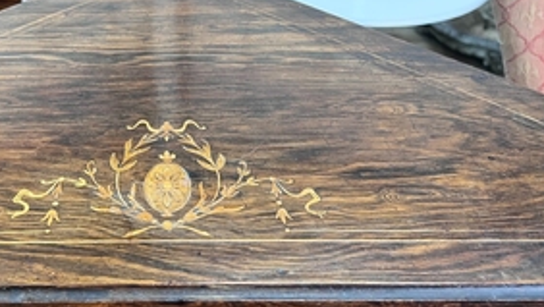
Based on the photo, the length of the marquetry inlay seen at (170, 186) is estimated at 0.230 meters.
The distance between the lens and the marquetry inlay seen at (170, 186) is 0.867 meters.
